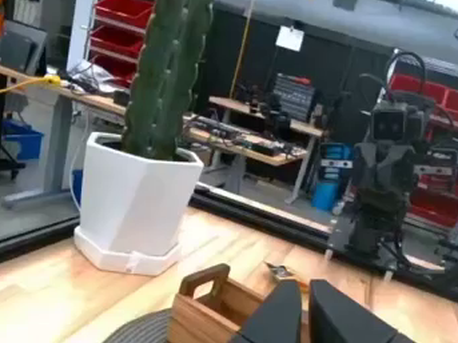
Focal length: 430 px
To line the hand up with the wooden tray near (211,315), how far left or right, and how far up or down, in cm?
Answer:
Left by 5.8cm, down by 14.4cm.
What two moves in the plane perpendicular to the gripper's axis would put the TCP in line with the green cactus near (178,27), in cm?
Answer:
Left by 10.2cm, up by 9.7cm.
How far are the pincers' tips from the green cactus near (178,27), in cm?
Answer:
41.4cm.
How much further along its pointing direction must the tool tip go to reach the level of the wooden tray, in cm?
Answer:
22.8cm.
